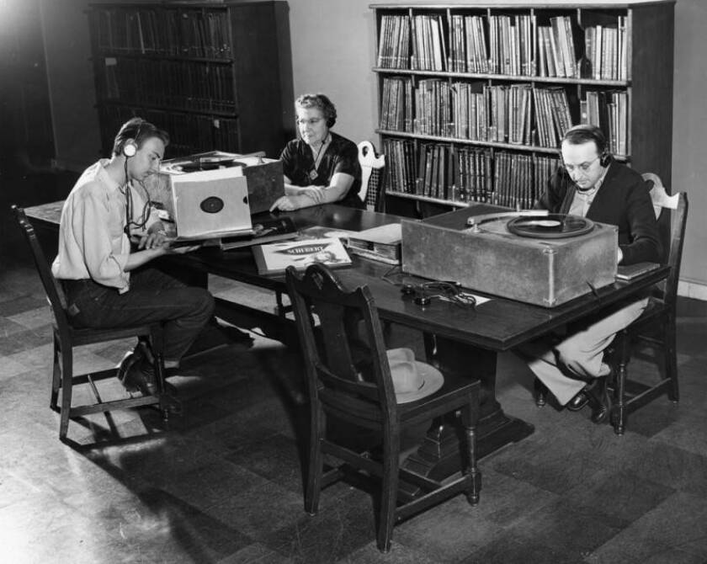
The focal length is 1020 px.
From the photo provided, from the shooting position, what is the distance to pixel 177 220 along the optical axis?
151 inches

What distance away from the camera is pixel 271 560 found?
299cm

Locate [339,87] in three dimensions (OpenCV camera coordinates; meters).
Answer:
(-0.09, -1.23, 6.51)

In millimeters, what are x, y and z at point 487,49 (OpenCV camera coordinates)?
(691, -1198, 5273)

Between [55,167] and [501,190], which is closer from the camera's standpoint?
[501,190]

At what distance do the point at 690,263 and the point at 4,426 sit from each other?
131 inches

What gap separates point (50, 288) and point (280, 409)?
1.00 metres

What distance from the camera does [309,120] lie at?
4.71m

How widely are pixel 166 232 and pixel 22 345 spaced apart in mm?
1296

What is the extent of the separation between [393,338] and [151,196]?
1278 millimetres

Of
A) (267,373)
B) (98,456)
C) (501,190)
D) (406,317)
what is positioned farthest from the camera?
(501,190)

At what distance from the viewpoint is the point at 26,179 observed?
9117mm

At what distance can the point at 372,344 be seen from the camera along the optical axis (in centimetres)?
283

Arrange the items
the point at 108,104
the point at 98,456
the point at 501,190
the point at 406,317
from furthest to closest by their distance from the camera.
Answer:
the point at 108,104 > the point at 501,190 > the point at 98,456 > the point at 406,317

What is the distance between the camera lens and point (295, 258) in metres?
3.64

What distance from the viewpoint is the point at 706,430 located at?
12.1ft

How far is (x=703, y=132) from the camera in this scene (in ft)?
15.8

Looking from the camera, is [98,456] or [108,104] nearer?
[98,456]

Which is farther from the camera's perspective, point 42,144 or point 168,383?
point 42,144

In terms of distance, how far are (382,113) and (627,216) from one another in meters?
2.44

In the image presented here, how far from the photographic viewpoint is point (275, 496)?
337cm

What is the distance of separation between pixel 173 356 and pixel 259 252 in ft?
2.09

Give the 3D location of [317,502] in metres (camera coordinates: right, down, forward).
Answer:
(-0.11, 0.70, 3.24)
